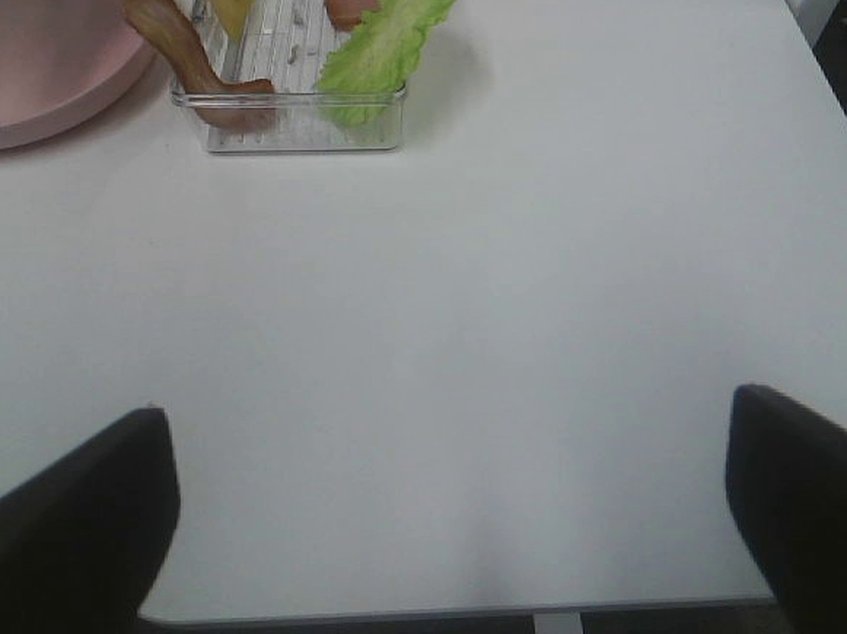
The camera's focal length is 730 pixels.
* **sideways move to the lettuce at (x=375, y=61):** 1.3 inches to the left
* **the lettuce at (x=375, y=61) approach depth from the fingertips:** 13.8 inches
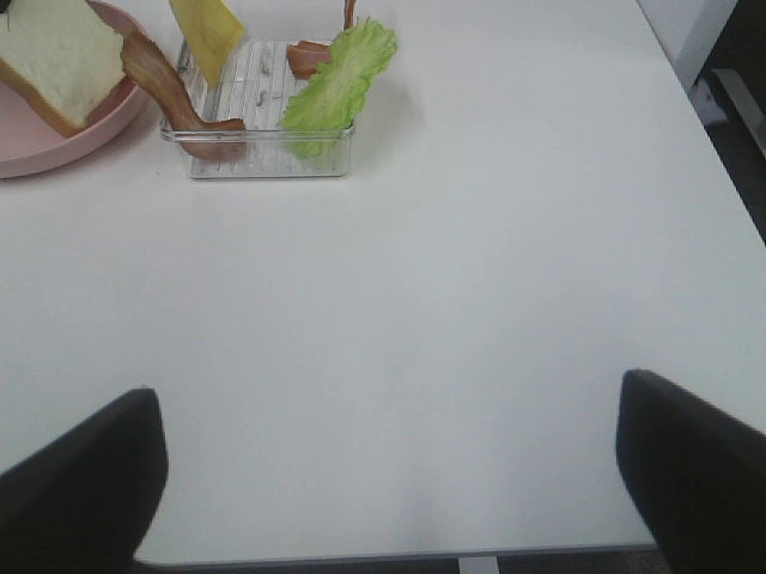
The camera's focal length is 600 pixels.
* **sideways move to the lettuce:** 1.3 inches to the left
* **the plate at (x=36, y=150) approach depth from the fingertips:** 14.1 inches
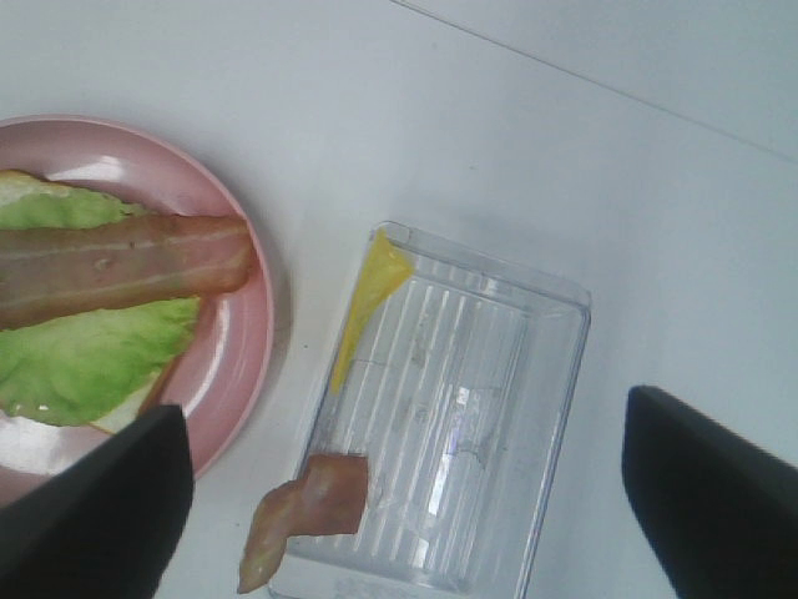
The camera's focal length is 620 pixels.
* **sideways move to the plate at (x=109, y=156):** 5.9 inches to the left
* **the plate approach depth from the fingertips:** 9.5 inches
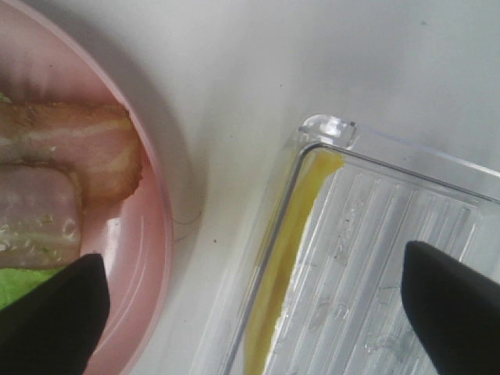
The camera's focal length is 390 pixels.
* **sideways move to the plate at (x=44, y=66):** 3.4 inches to the left
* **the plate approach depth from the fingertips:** 3.0 inches
